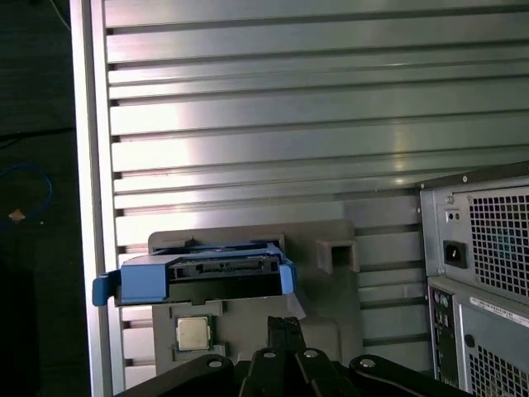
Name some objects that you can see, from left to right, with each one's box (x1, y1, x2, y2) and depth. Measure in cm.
1. blue cable: [0, 163, 53, 230], 114.9 cm
2. blue hard drive caddy: [93, 242, 296, 306], 19.5 cm
3. metal computer case: [428, 277, 529, 397], 25.2 cm

